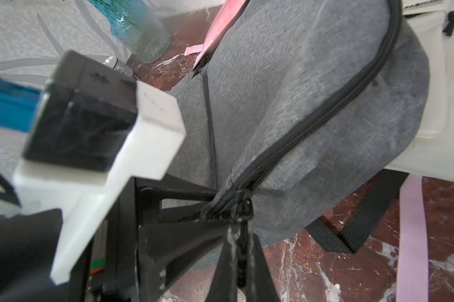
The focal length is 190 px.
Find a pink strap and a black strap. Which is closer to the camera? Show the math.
Pink strap: pixel (411, 286), depth ≈ 19.9 cm
Black strap: pixel (347, 241), depth ≈ 23.2 cm
Compare the depths: 19.9 < 23.2
Closer to the camera: pink strap
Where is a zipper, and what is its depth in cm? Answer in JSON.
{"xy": [347, 92], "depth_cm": 9.7}
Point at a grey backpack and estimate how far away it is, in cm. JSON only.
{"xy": [301, 96], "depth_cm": 10.5}
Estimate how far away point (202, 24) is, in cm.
56.9
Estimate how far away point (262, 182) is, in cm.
12.1
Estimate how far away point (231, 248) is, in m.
0.081
